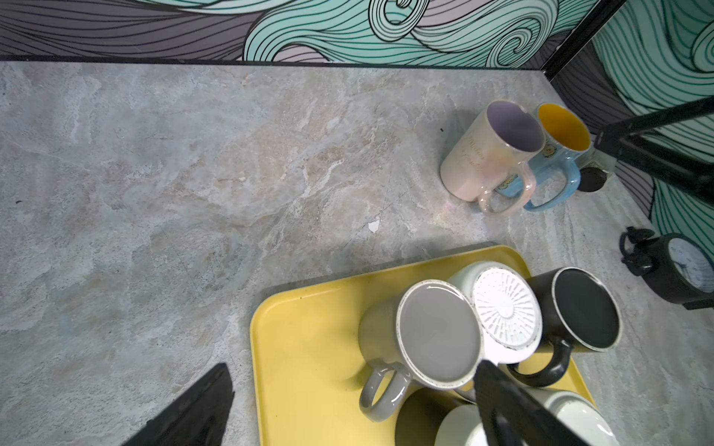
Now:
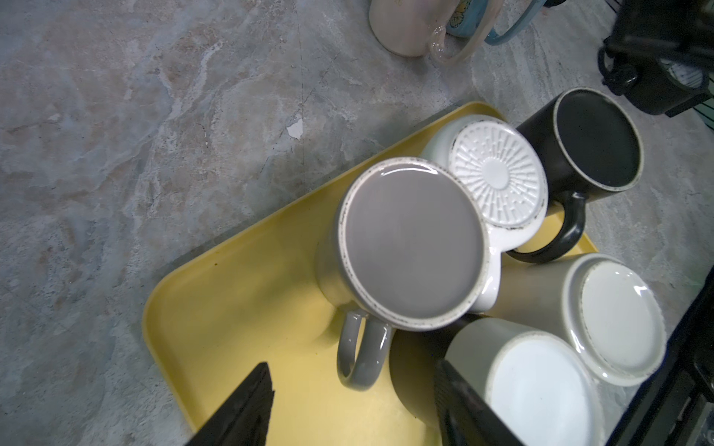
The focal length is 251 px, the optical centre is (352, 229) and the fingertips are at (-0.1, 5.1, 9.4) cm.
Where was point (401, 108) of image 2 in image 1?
[448, 233]
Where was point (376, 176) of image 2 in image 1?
[425, 286]
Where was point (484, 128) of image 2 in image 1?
[502, 273]
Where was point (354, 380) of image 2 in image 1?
[373, 410]
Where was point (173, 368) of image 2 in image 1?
[257, 358]
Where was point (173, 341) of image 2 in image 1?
[261, 339]
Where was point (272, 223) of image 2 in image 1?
[342, 284]
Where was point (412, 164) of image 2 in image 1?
[447, 287]
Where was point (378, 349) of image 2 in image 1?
[397, 394]
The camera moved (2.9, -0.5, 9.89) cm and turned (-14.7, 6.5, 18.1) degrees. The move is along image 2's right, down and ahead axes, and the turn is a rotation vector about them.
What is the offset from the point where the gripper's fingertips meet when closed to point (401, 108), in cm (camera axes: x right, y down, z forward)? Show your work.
In image 1: (448, 233)
Lens distortion: small, but non-square pixels can throw off triangulation
Depth by eye ~ 27.4 cm
Right of the camera ~ 5.3 cm
Down from the camera ~ -12.3 cm
From the fingertips = (right, down, depth) - fingertips = (5.3, -12.3, 27.4) - (-0.1, 5.1, 9.4) = (5.4, -17.4, 18.0) cm
Between the fingers? no
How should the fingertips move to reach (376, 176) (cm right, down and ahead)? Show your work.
In image 1: (425, 286)
Lens distortion: small, but non-square pixels can throw off triangulation
Depth by eye ~ 11.7 cm
Right of the camera ~ 1.1 cm
Down from the camera ~ -2.3 cm
From the fingertips = (right, down, depth) - fingertips = (1.1, -2.3, 11.7) - (-0.1, 5.1, 9.4) = (1.2, -7.4, 2.3) cm
Between the fingers? no
